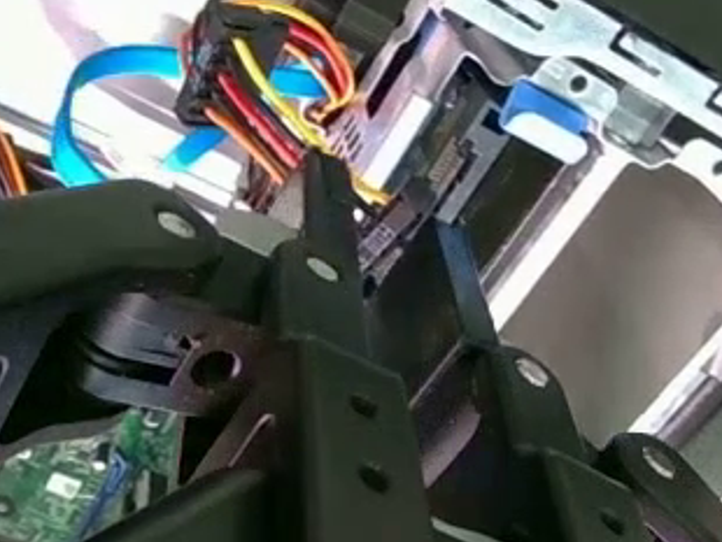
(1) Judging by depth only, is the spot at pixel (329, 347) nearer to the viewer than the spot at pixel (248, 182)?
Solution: yes
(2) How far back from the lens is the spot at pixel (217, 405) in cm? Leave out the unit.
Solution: 11
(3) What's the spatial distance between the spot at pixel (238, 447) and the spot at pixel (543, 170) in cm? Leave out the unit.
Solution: 11
